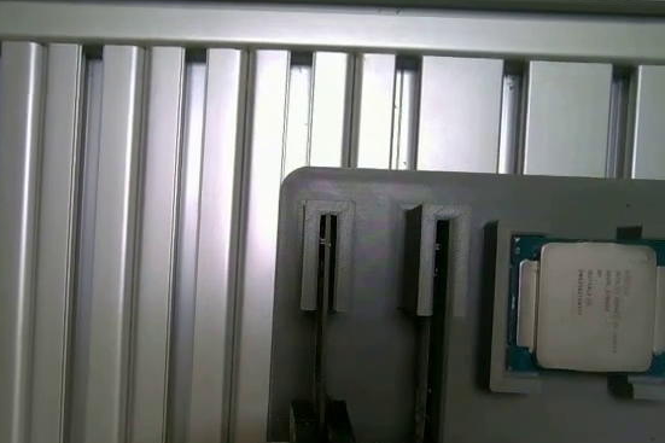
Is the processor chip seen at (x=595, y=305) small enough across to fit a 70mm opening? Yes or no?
Yes
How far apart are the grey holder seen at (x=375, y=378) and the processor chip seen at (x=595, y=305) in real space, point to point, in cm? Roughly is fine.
Roughly 8cm
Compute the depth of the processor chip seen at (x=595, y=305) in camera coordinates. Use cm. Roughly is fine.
Roughly 15cm
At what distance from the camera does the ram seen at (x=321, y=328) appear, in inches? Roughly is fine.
Roughly 6in
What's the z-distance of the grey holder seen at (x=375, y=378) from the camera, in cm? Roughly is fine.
Roughly 17cm
